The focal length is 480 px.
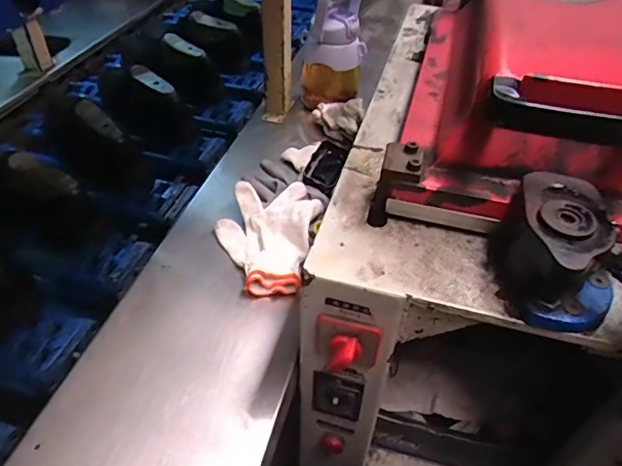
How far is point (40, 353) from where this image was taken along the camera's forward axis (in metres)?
0.556

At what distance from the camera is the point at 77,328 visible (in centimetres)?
58.3

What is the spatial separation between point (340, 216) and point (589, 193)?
0.219m

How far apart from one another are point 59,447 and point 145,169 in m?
0.462

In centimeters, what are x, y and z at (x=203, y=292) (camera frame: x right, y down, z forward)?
(-13.5, 7.4, 60.5)

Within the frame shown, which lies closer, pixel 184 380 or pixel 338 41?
pixel 184 380

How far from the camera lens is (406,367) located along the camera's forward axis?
2.476 ft

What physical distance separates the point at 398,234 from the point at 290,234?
0.225m

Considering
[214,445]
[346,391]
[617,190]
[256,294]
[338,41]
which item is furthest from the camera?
[338,41]

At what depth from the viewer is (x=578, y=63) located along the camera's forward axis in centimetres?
43.7

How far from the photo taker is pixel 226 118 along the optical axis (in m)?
0.960

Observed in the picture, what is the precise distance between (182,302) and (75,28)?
1.171 metres

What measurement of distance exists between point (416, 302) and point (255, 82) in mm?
788

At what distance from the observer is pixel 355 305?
433mm

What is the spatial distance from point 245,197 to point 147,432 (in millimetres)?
336

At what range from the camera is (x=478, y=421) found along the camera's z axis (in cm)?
70.9

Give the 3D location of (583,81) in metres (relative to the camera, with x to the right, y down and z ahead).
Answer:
(0.230, -0.128, 0.407)

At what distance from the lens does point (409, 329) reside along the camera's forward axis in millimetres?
445

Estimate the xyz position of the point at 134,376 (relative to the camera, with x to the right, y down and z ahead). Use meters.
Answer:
(-0.189, 0.154, 0.519)

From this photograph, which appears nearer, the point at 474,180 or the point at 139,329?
the point at 474,180

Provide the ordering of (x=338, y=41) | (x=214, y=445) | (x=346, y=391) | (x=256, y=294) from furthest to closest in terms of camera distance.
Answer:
1. (x=338, y=41)
2. (x=256, y=294)
3. (x=346, y=391)
4. (x=214, y=445)

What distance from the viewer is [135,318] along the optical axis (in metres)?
0.570

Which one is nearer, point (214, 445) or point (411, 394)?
point (214, 445)
